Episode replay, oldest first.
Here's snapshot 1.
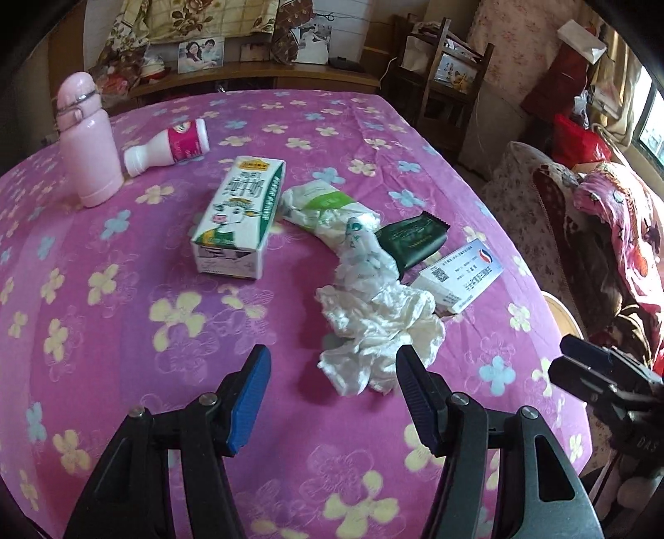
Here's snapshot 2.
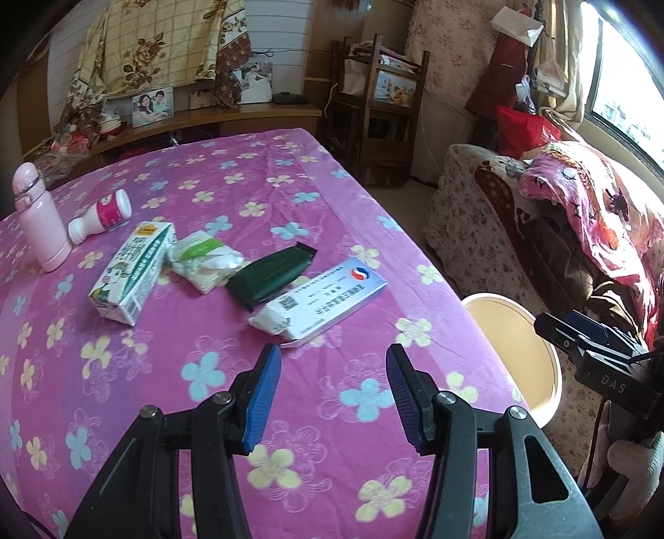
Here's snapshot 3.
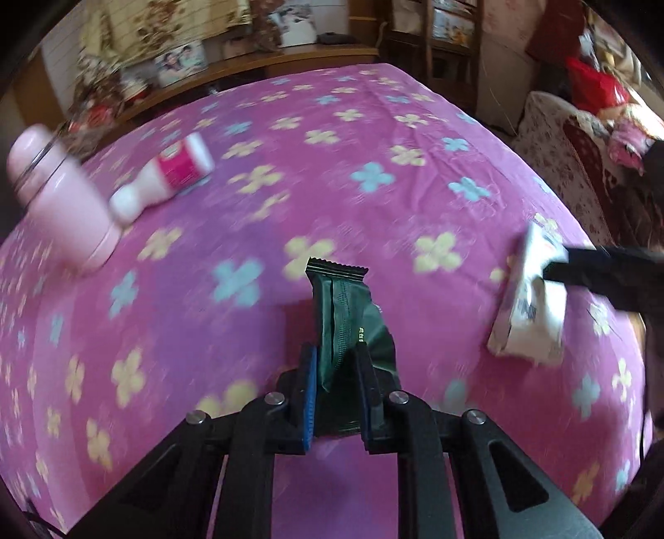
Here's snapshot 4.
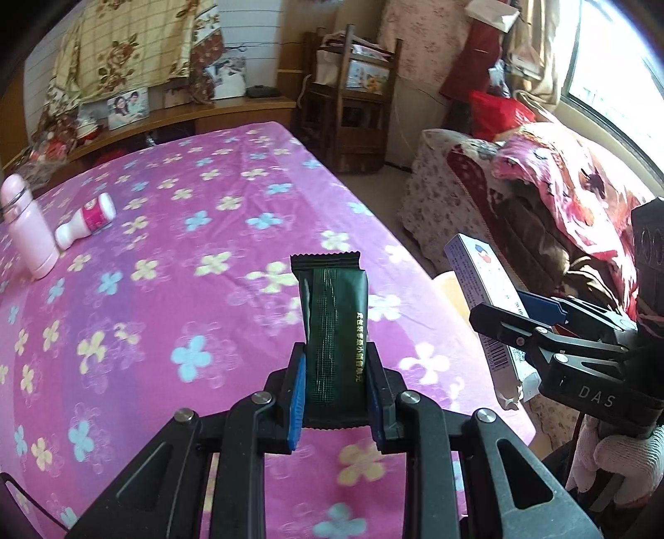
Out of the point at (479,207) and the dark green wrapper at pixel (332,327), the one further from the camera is the point at (479,207).
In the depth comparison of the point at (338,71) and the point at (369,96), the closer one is the point at (338,71).
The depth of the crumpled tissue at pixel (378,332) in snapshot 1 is 5.7 inches.
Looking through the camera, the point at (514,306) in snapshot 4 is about 5.6 inches away.
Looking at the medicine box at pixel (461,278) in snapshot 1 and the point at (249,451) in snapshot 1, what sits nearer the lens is the point at (249,451) in snapshot 1.
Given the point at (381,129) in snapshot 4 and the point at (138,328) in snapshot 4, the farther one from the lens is the point at (381,129) in snapshot 4.
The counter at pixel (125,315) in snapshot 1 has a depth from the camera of 5.7 inches.
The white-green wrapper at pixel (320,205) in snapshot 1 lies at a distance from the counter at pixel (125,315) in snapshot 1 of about 7.2 inches.
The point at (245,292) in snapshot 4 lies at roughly 9.5 inches from the camera.
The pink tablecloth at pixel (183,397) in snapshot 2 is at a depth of 6.2 inches.
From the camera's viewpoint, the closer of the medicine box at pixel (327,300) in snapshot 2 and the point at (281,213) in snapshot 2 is the medicine box at pixel (327,300) in snapshot 2.
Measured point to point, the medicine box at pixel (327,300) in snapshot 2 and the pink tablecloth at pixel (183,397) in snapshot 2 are 5.7 inches apart.
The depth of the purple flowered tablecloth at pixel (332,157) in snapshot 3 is 9.0 inches.
